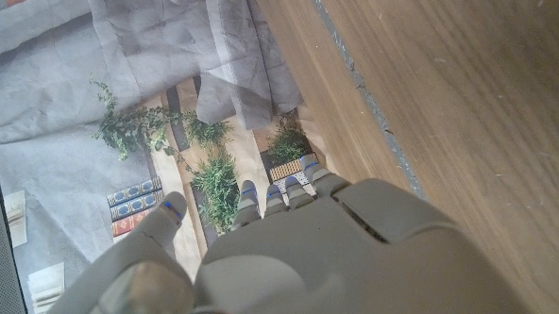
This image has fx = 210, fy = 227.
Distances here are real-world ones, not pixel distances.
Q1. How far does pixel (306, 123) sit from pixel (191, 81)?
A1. Approx. 0.328 m

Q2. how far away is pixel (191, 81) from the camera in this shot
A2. Approx. 0.564 m

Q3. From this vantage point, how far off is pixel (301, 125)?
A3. Approx. 0.523 m

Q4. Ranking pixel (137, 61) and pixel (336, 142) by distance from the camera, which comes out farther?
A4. Pixel (137, 61)

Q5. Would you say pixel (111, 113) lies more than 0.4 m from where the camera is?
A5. Yes

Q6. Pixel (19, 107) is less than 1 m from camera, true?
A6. Yes

